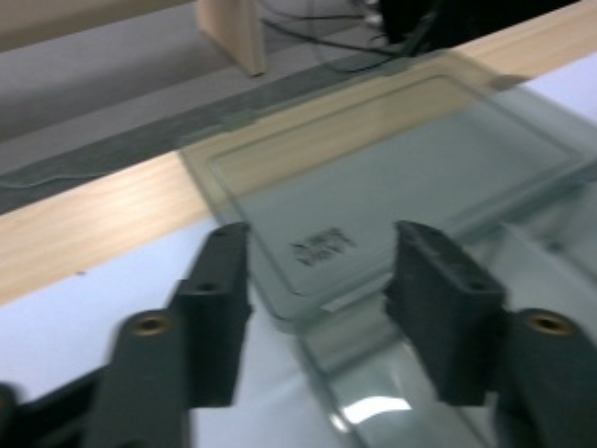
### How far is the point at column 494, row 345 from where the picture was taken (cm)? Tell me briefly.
Maybe 7.4 centimetres.

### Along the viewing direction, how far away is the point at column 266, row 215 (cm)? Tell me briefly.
Looks like 23.7 centimetres.

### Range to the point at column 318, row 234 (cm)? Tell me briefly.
Somewhere near 22.5 centimetres.

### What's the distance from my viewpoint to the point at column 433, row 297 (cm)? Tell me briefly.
It's roughly 8.2 centimetres from the lens.

